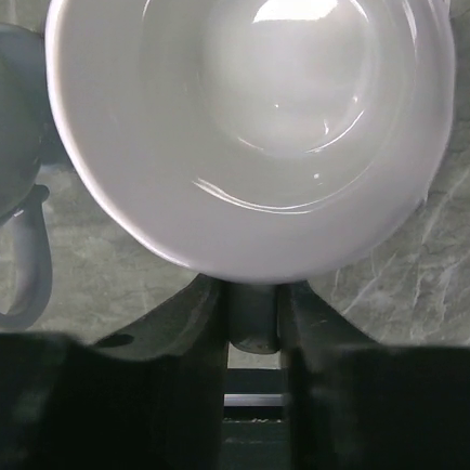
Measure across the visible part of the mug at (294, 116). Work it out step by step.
Physical size ≈ 9.8 cm
Edge pixels: (54, 116), (452, 116)
Size in pixels = 452 - 54 = 398 px
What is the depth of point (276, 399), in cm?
25.4
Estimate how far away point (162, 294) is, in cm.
22.4
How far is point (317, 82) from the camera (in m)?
0.123
